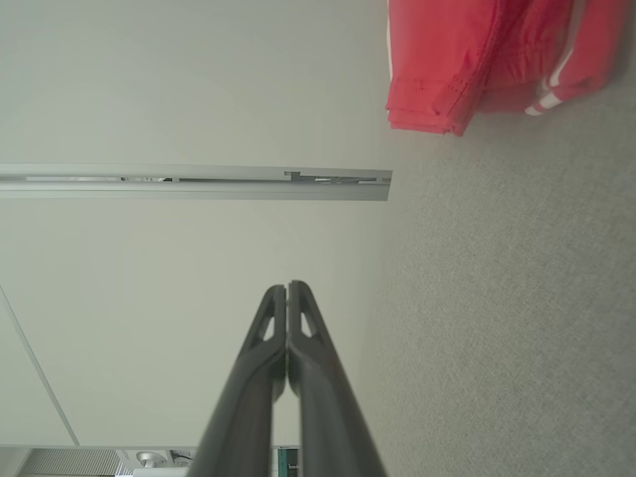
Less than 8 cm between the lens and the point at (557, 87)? no
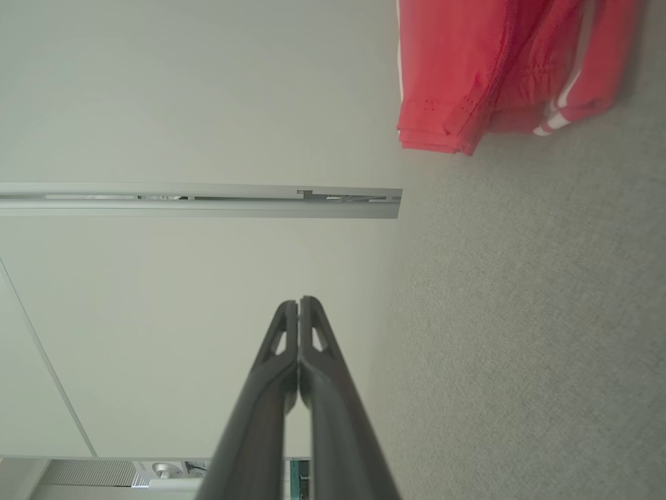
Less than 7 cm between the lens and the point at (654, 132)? no
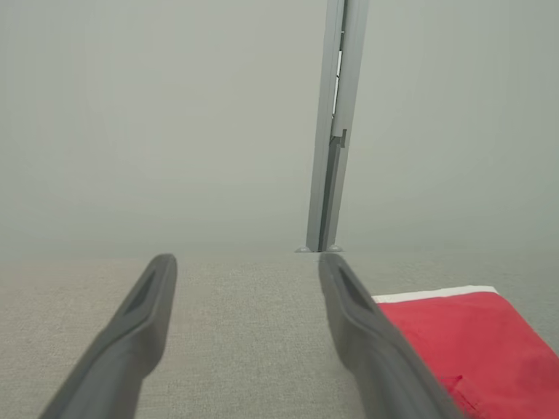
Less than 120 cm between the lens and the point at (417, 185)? yes
